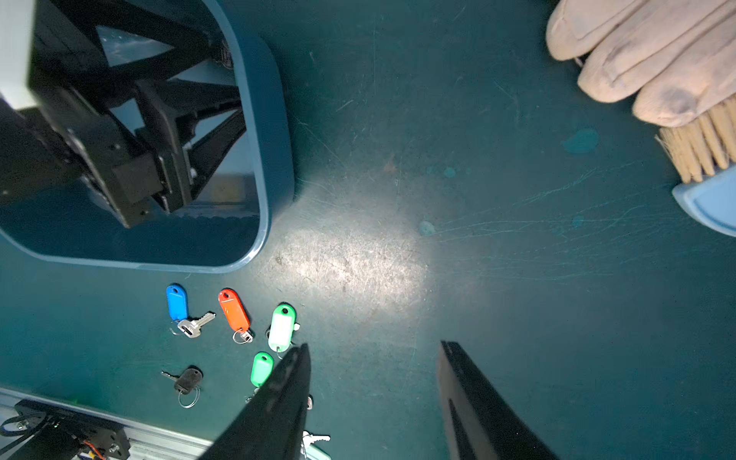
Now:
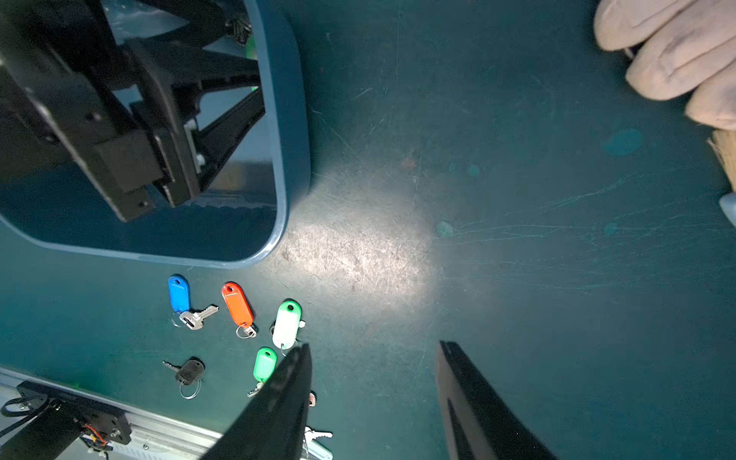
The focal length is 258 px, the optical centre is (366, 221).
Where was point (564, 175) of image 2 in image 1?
[531, 173]
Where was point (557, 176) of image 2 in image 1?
[526, 175]
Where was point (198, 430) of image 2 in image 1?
[198, 441]
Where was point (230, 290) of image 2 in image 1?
[226, 296]
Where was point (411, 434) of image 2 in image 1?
[407, 433]
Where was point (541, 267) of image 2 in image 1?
[518, 260]
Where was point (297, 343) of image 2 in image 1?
[293, 345]
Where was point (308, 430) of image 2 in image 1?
[306, 434]
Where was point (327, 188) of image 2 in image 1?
[315, 193]
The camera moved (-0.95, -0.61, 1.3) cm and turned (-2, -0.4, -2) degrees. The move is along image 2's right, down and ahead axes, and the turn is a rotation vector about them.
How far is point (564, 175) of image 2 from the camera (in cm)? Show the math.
Match in image 1: (531, 173)
Lens distortion: small
Without the rotation = (531, 173) rotated by (2, 0.4, 2) degrees = (536, 169)
Shift in x = 536 − 564 = -28 px
Pixels from centre = 536 − 366 = 170 px
Depth = (focal length × move right − pixels from centre × move ahead) ÷ shift = (258 × (-0.95) − 170 × 1.3) ÷ (-28) = (-245.1 − 221) ÷ (-28) = -466.1 ÷ (-28) = 16.6 cm
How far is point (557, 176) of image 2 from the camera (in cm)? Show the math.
Match in image 1: (526, 175)
Lens distortion: small
Without the rotation = (526, 175) rotated by (2, 0.4, 2) degrees = (531, 171)
Shift in x = 531 − 557 = -26 px
Pixels from centre = 531 − 366 = 165 px
Depth = (focal length × move right − pixels from centre × move ahead) ÷ shift = (258 × (-0.95) − 165 × 1.3) ÷ (-26) = (-245.1 − 214.5) ÷ (-26) = -459.6 ÷ (-26) = 17.7 cm
